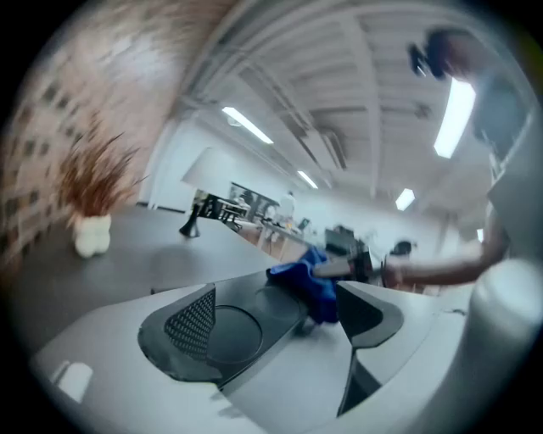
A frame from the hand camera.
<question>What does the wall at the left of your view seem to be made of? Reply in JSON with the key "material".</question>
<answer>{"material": "brick"}</answer>
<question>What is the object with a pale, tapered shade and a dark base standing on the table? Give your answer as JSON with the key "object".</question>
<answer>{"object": "table lamp"}</answer>
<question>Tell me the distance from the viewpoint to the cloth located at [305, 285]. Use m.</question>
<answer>0.23 metres.</answer>
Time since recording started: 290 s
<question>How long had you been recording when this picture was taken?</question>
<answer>I had been recording for 290 seconds.</answer>
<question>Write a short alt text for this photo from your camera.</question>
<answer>A fisheye view of a gripper near a blue cloth on a table, in a large room with bright ceiling lights.</answer>
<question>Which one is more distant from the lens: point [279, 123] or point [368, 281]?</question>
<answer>Point [279, 123].</answer>
